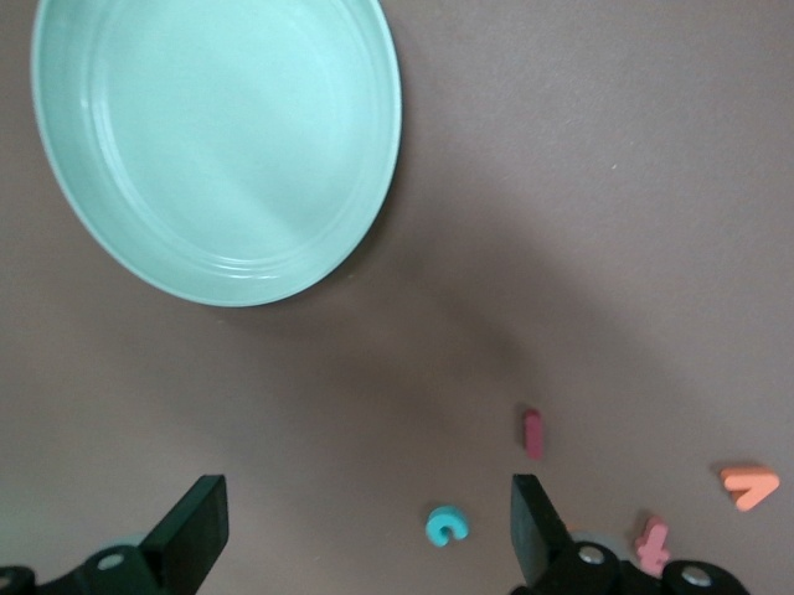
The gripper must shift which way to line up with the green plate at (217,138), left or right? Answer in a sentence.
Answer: To center on the green plate at (217,138), the arm must translate left.
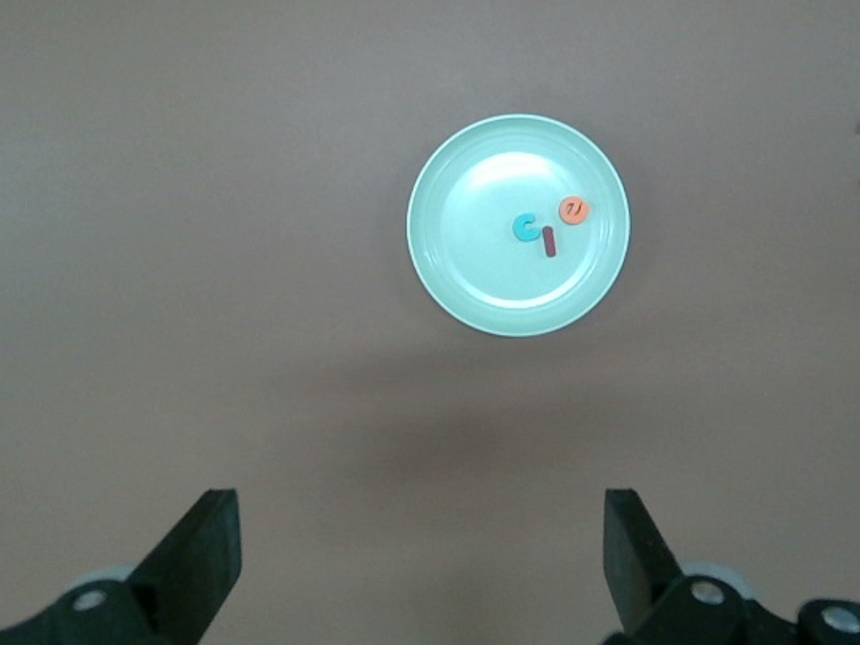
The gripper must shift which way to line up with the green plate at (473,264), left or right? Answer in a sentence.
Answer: To center on the green plate at (473,264), the arm must translate right.
